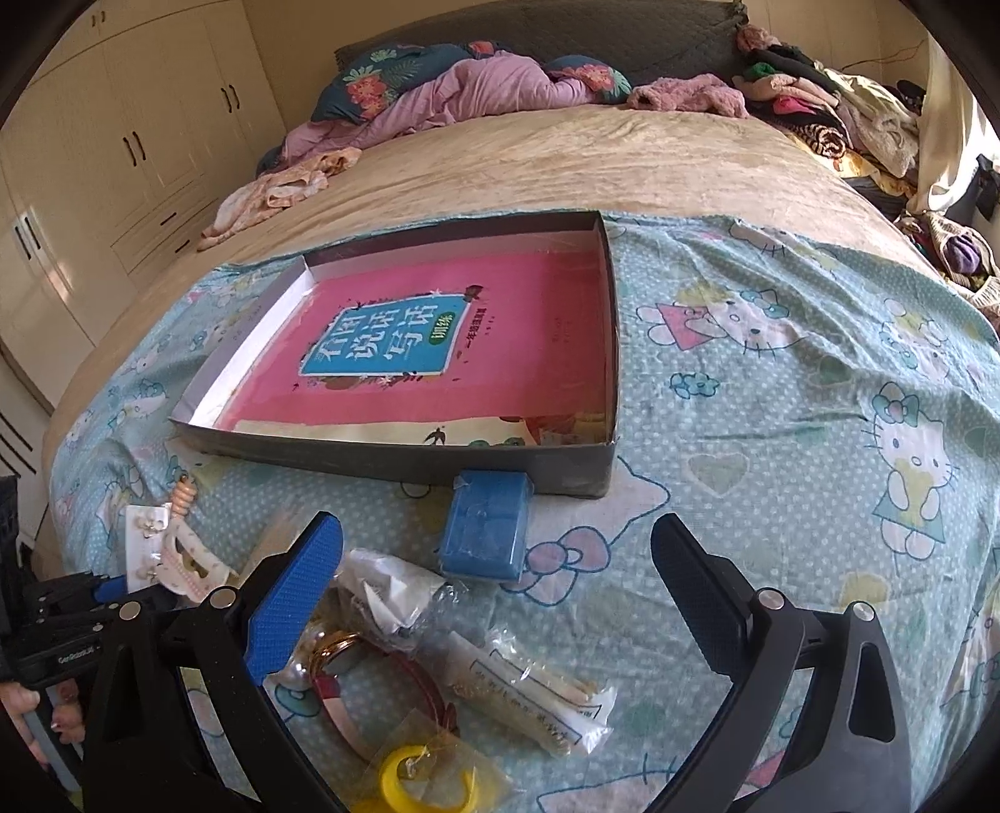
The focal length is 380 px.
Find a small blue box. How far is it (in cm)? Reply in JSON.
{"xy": [487, 518], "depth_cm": 14.2}
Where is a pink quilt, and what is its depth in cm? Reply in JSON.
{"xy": [508, 83], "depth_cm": 96.5}
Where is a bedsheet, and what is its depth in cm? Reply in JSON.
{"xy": [810, 396], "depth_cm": 16.6}
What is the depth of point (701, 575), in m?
0.078
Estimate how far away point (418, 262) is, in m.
0.332
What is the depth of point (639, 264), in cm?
27.9
